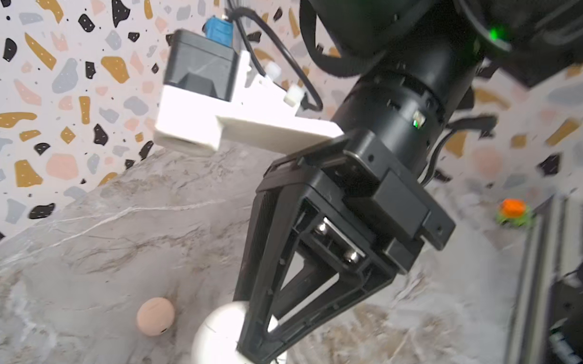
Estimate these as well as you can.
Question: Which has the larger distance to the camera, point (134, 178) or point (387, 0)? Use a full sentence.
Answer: Out of point (134, 178) and point (387, 0), the one further from the camera is point (134, 178).

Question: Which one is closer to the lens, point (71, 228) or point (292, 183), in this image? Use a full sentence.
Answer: Of point (292, 183) and point (71, 228), the one nearer the lens is point (292, 183).

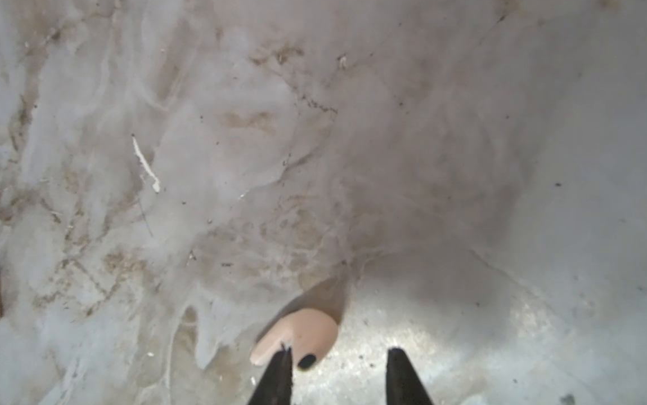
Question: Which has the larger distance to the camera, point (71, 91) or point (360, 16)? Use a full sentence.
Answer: Out of point (71, 91) and point (360, 16), the one further from the camera is point (71, 91).

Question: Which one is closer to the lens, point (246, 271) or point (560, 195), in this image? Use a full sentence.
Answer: Of point (560, 195) and point (246, 271), the one nearer the lens is point (560, 195).

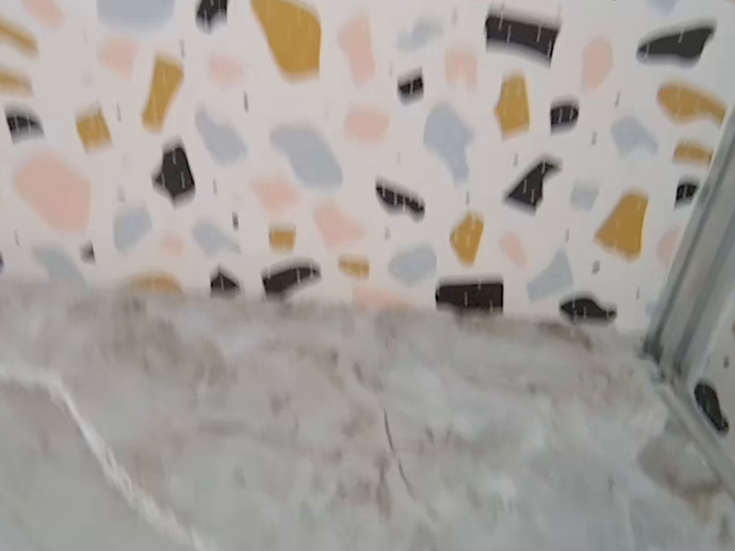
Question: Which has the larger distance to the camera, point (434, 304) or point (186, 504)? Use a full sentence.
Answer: Out of point (434, 304) and point (186, 504), the one further from the camera is point (434, 304).

